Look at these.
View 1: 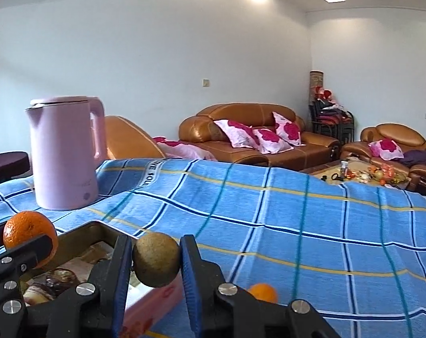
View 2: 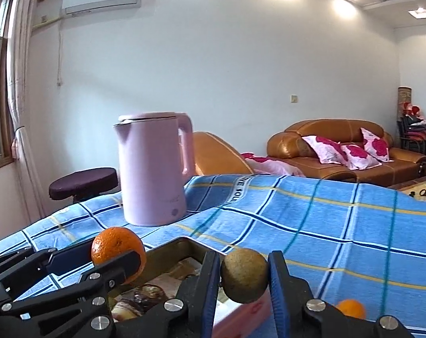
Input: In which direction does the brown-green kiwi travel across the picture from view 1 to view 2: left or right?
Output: right
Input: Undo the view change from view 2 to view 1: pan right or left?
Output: left
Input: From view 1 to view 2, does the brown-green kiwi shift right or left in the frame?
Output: right
